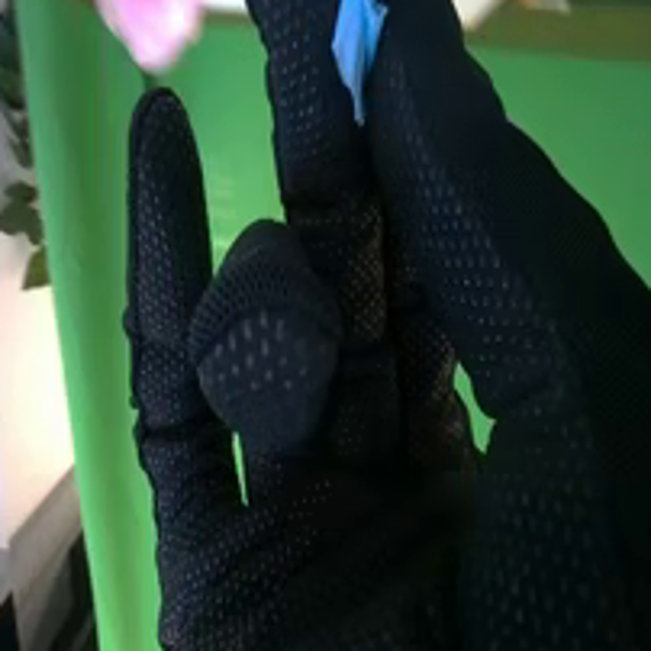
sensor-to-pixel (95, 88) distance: 75.6 centimetres
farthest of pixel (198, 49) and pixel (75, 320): pixel (75, 320)
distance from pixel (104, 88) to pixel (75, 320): 30.6 centimetres
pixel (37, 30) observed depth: 69.6 centimetres
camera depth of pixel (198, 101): 75.5 centimetres
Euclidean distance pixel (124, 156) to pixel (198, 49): 21.6 centimetres
